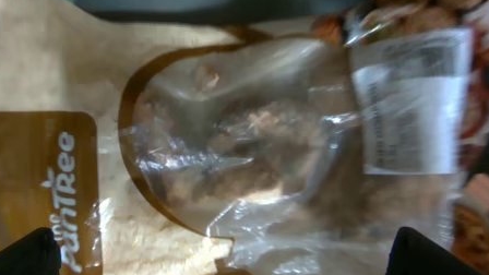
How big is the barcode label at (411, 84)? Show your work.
Real size ≈ 4.7 cm
Opposite edges: (411, 36), (411, 172)
Size in pixels = 172 - 36 = 136 px
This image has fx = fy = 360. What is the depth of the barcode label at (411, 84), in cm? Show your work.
Distance = focal length * real size / size in pixels = 360 * 4.7 / 136 = 12.4 cm
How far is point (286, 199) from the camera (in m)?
0.132
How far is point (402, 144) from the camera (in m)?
0.123
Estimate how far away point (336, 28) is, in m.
0.134
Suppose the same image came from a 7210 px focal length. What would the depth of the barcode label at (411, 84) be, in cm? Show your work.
Distance = focal length * real size / size in pixels = 7210 * 4.7 / 136 = 249.2 cm
